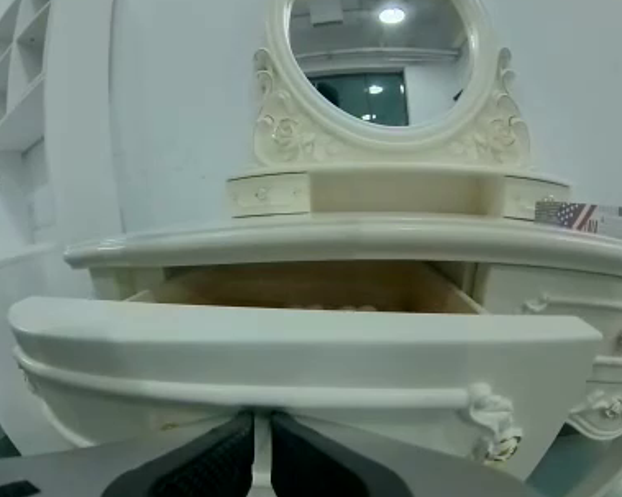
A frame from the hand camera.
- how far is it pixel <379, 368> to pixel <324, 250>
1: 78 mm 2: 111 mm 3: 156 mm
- 2
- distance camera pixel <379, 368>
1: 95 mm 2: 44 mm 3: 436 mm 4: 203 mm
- 1
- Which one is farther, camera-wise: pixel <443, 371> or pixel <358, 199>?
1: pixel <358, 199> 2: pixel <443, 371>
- 1
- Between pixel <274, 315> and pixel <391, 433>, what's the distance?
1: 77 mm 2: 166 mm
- 1
